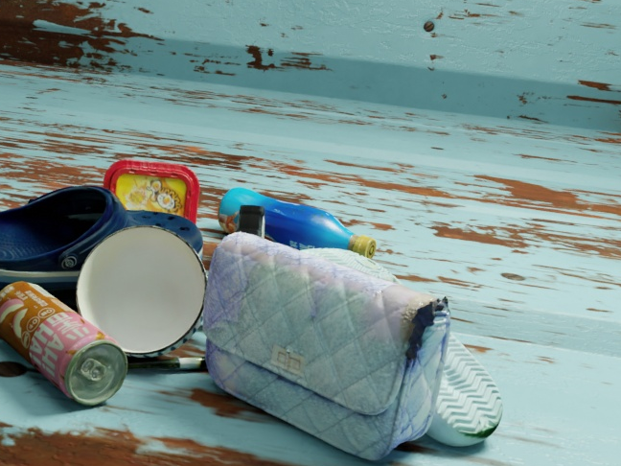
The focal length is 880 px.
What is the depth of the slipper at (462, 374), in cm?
75.9
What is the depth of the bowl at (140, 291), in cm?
79.0
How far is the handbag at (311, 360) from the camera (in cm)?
68.8
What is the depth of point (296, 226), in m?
1.105
